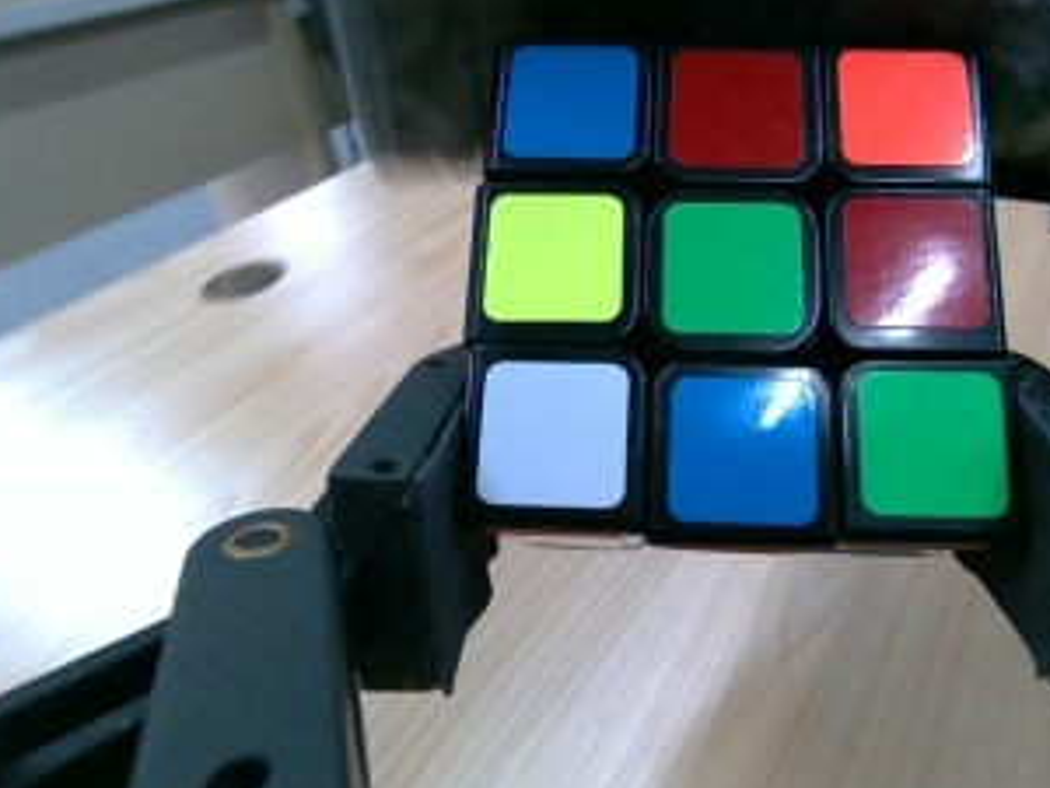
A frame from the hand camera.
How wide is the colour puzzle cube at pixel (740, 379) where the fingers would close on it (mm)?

63

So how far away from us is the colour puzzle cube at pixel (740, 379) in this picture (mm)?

87

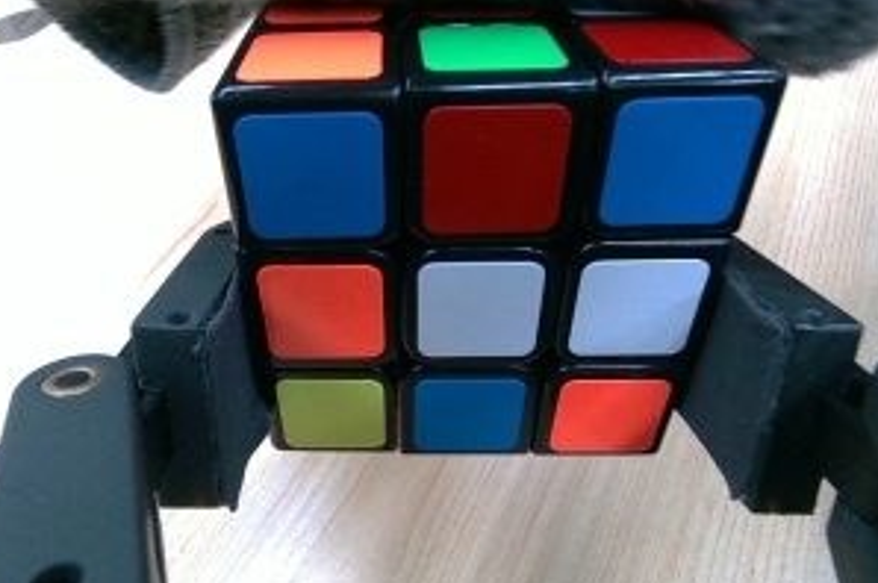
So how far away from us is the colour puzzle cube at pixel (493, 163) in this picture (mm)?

72

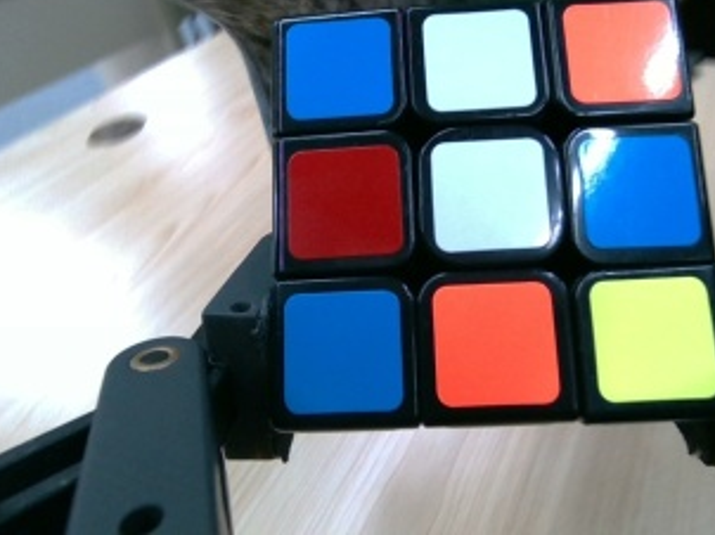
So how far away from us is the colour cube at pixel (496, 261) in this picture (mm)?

77

